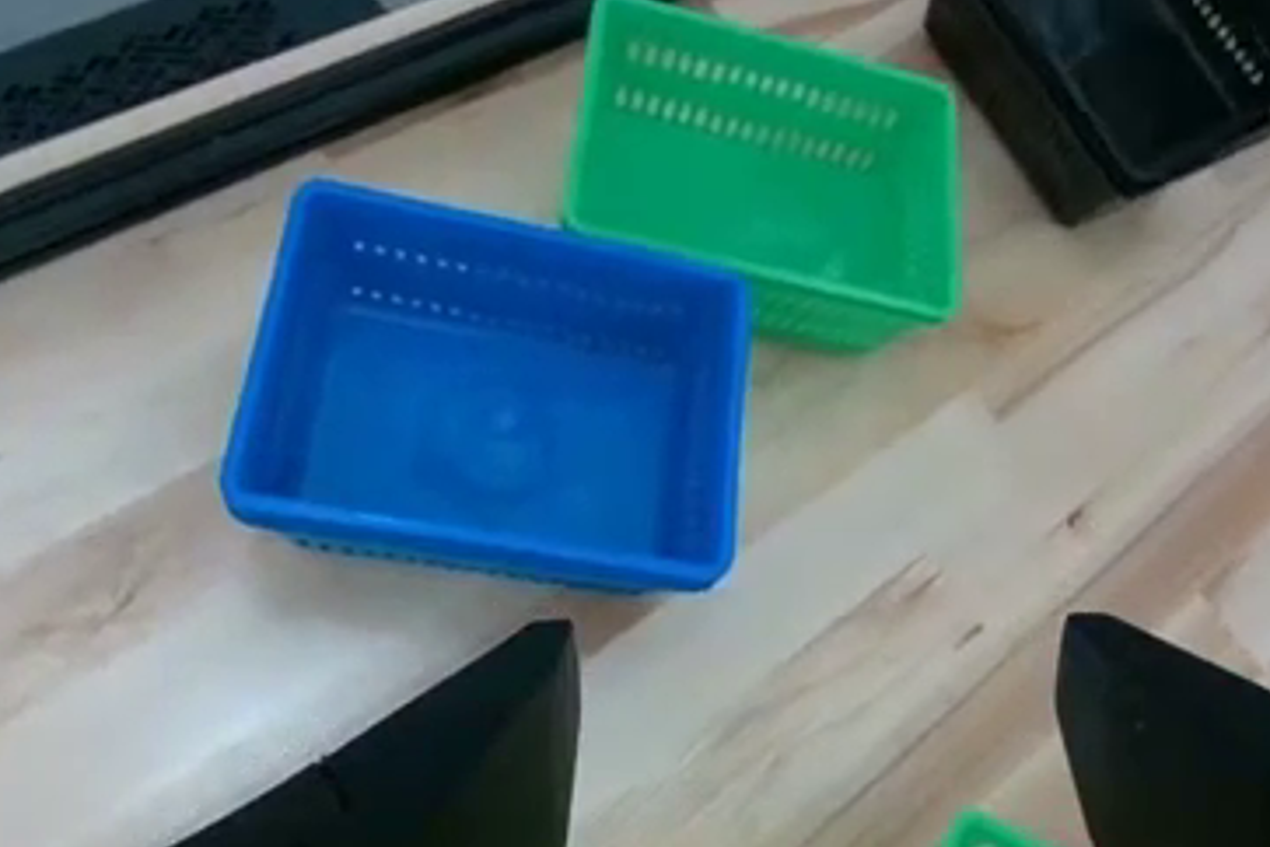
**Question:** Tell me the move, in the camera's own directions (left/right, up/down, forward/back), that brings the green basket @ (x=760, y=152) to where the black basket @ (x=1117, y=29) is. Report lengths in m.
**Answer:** right 0.186 meters, up 0.085 meters, forward 0.075 meters

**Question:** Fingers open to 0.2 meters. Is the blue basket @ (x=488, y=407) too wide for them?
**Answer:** no

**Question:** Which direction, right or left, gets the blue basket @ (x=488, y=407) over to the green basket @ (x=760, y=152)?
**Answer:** right

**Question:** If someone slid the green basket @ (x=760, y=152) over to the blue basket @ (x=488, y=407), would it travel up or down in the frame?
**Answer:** down

